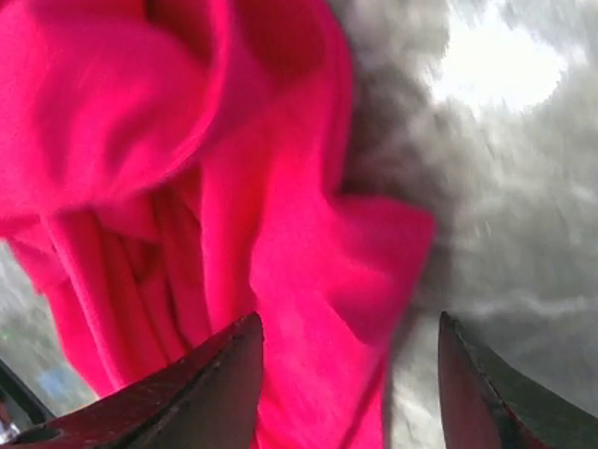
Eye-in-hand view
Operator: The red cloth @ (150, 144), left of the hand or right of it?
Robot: Left.
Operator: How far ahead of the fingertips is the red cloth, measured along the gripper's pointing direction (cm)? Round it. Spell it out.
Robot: Two centimetres.
